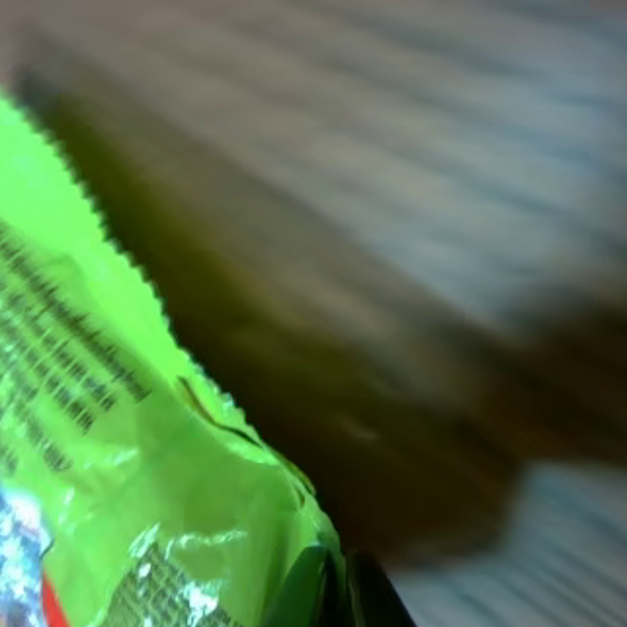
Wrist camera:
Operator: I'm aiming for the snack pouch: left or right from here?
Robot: It's left for the snack pouch.
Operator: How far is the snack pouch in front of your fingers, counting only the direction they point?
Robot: Around 0.9 inches forward.
